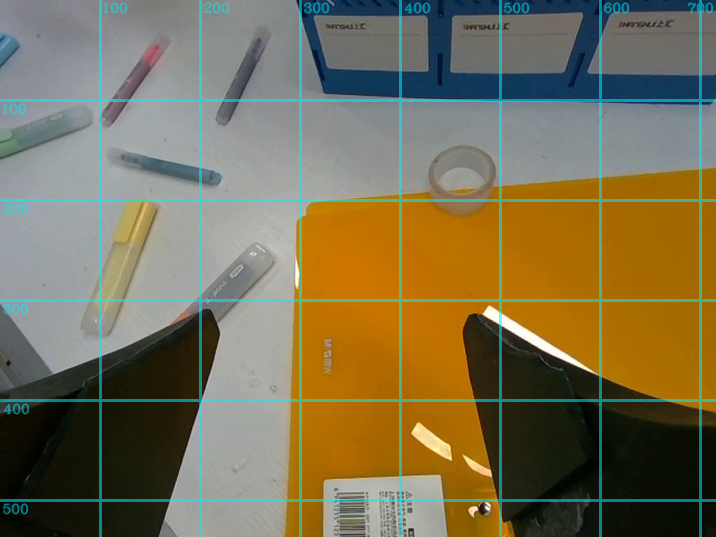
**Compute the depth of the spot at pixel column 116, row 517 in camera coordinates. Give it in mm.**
91 mm.

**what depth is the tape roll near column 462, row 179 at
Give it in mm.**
346 mm.

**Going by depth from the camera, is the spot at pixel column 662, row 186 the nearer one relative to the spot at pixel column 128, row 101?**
Yes.

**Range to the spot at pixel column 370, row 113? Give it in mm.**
387 mm.

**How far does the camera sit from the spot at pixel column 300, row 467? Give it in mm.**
275 mm.

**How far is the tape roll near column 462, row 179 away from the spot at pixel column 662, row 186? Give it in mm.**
143 mm.

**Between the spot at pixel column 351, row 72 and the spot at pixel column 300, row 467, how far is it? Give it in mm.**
313 mm.

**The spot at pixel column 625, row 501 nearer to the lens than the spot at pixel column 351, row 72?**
Yes.

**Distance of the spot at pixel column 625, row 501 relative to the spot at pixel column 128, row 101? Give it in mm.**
512 mm.

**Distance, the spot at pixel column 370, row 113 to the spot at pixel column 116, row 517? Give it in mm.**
360 mm.

